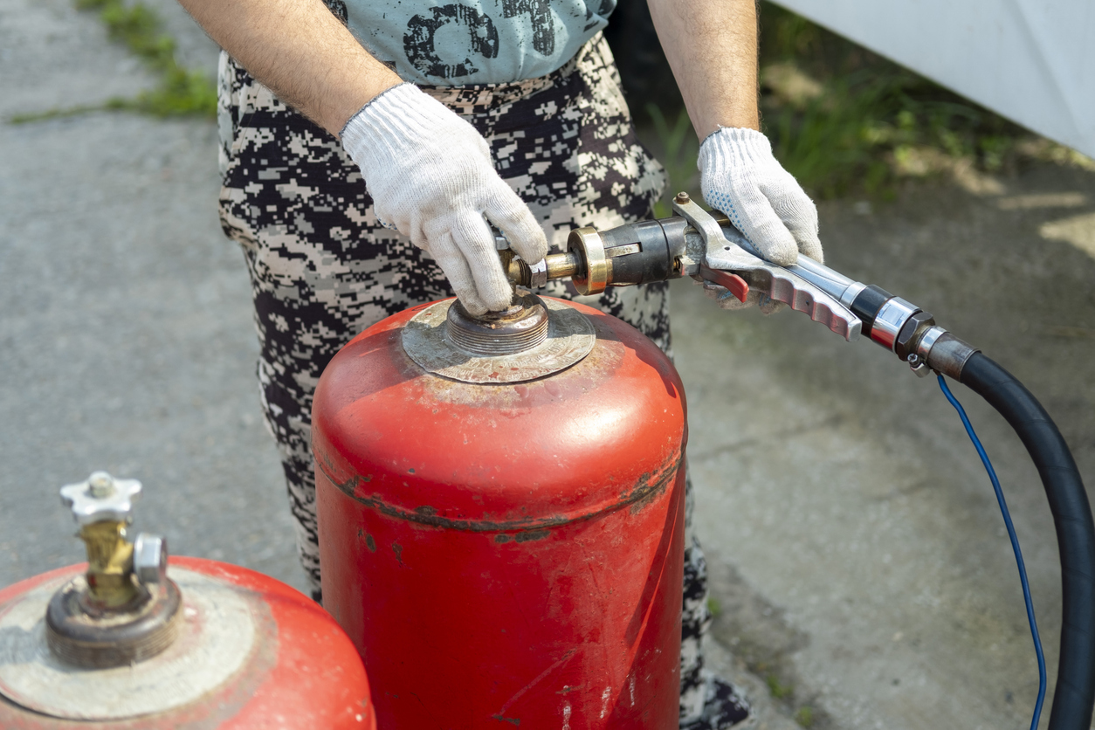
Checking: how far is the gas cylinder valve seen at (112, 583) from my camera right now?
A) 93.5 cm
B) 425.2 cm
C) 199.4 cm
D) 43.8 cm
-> A
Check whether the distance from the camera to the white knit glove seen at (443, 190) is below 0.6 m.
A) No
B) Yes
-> A
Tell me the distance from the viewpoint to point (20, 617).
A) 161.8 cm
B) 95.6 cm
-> B
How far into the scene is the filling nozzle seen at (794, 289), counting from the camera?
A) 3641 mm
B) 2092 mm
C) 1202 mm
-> C
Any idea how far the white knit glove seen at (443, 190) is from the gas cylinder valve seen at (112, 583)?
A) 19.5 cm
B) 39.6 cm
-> B
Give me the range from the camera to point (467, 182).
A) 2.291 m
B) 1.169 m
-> B
